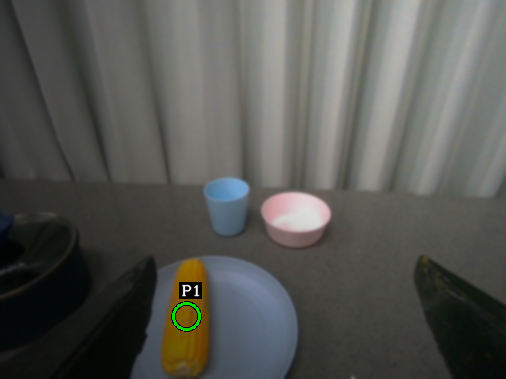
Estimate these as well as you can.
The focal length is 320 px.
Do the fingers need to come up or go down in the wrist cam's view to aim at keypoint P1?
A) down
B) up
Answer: A
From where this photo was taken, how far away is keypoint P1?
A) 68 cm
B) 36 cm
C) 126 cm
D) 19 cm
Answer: B
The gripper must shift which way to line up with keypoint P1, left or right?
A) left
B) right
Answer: A
